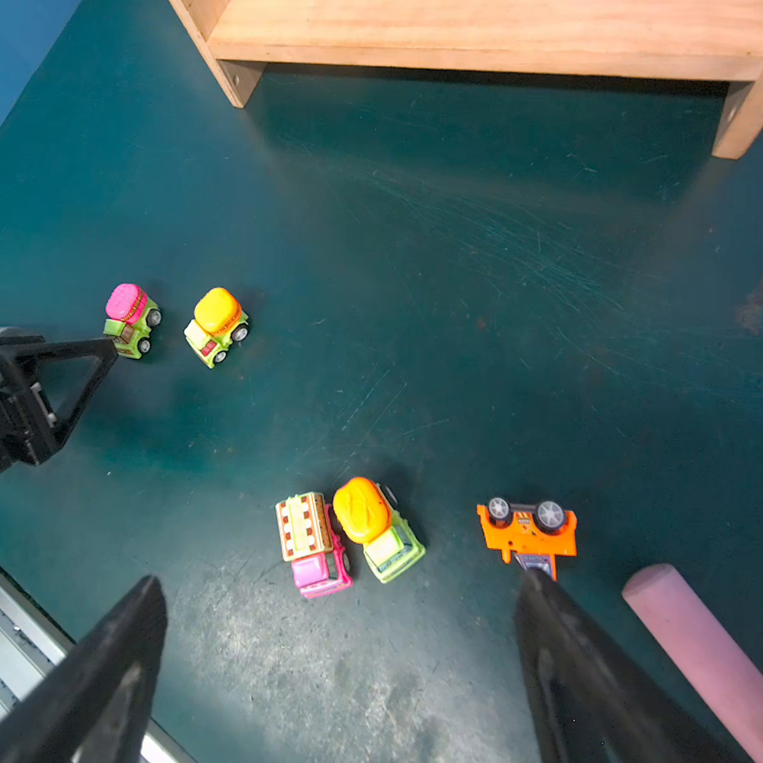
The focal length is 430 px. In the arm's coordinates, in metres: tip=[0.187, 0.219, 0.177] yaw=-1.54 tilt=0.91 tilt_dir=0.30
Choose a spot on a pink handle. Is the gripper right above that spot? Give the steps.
Pink handle: pixel (713, 661)
Spot straight below the gripper: (422, 564)
Error right in the image ≈ 0.116 m
Error up in the image ≈ -0.033 m
Image right, in the arm's axes = (cos(yaw), sin(yaw)) = (cos(-1.54), sin(-1.54)) = (0.031, -1.000)
Image up, in the arm's axes = (-sin(yaw), cos(yaw)) = (1.000, 0.031)
Move = error right × image right + error up × image up = 0.116 × (0.031, -1.000) + (-0.033) × (1.000, 0.031) = (-0.029, -0.117) m
New position = tip + move = (0.187, 0.219) + (-0.029, -0.117) = (0.158, 0.102) m
Length of the move = √((-0.029)² + (-0.117)²) = 0.121 m
Lined up (within 0.02 m)? 0.121 ≥ 0.02, so no
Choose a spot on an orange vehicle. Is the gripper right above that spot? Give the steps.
Orange vehicle: pixel (527, 528)
Spot straight below the gripper: (422, 564)
Error right in the image ≈ 0.055 m
Error up in the image ≈ 0.015 m
Image right, in the arm's axes = (cos(yaw), sin(yaw)) = (cos(-1.54), sin(-1.54)) = (0.031, -1.000)
Image up, in the arm's axes = (-sin(yaw), cos(yaw)) = (1.000, 0.031)
Move = error right × image right + error up × image up = 0.055 × (0.031, -1.000) + 0.015 × (1.000, 0.031) = (0.017, -0.055) m
New position = tip + move = (0.187, 0.219) + (0.017, -0.055) = (0.204, 0.164) m
Length of the move = √(0.017² + (-0.055)²) = 0.058 m
Lined up (within 0.02 m)? 0.058 ≥ 0.02, so no
